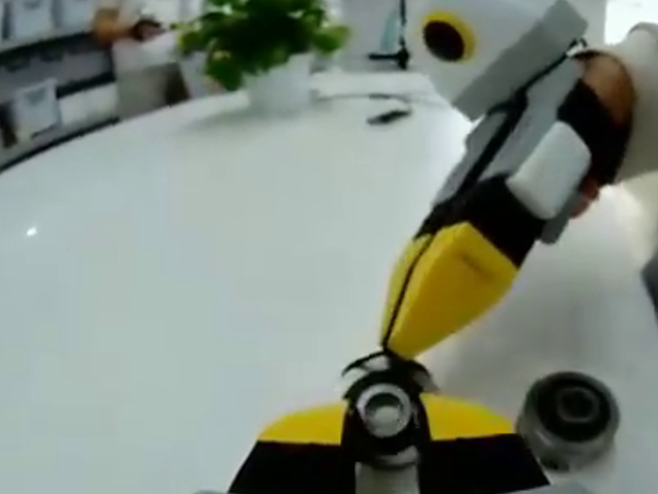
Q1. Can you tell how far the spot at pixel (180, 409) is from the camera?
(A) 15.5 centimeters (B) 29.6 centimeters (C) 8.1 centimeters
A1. A

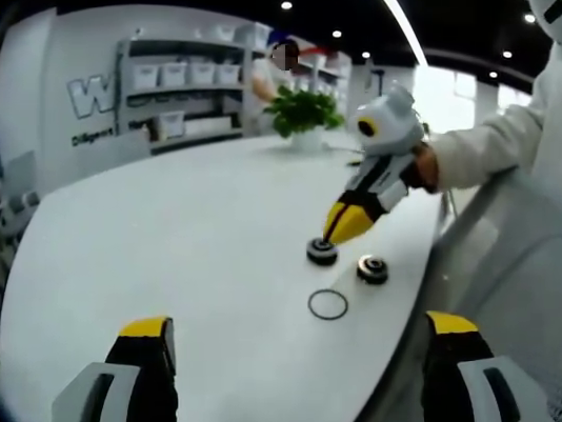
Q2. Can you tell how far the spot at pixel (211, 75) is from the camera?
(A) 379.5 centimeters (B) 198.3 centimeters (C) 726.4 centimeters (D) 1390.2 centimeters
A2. B

